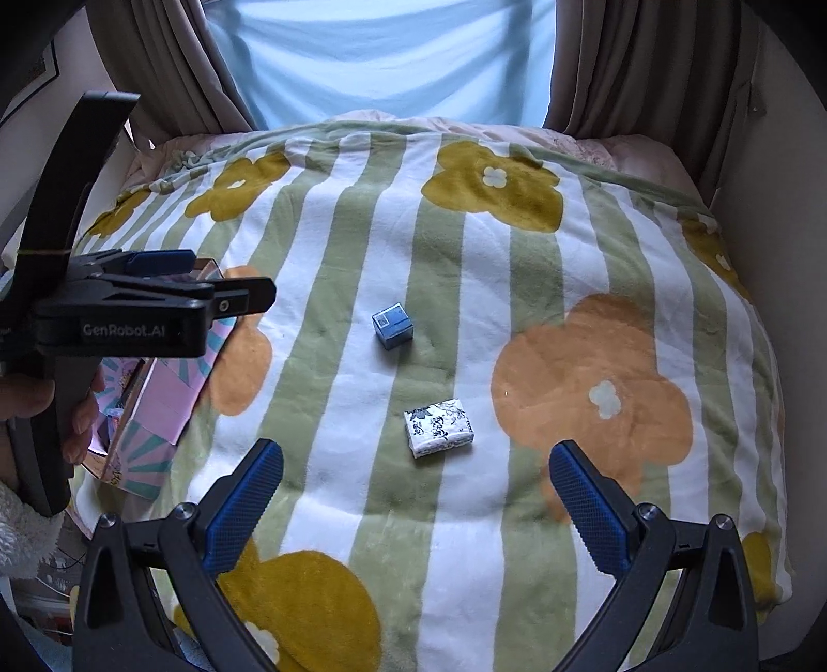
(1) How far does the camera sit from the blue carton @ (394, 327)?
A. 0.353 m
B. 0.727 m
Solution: A
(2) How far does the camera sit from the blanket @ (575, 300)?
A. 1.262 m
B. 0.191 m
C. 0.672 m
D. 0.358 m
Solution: D
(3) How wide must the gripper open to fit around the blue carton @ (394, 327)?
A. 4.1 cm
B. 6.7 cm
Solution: A
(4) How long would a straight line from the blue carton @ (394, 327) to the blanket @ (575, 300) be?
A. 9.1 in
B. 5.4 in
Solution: A
